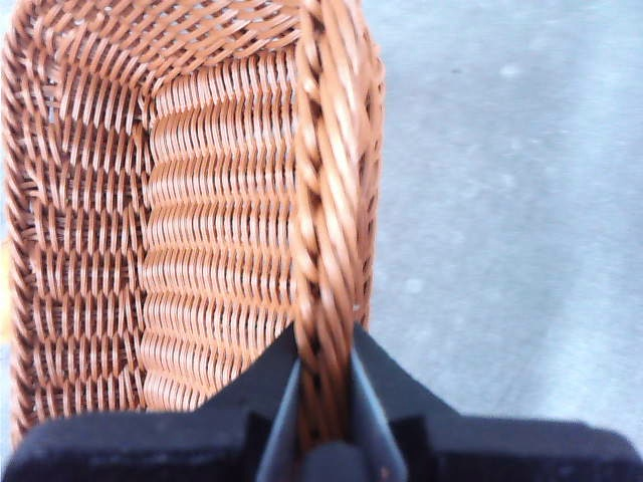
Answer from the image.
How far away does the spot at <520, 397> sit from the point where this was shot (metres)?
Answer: 0.300 metres
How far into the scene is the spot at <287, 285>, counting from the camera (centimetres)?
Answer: 18.0 centimetres
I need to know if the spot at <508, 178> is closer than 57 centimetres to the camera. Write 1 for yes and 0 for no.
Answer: 1
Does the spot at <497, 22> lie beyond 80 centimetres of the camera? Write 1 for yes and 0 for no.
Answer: 0
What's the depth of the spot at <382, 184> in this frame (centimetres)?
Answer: 35.5 centimetres
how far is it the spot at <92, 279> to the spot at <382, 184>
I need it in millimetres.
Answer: 214 millimetres
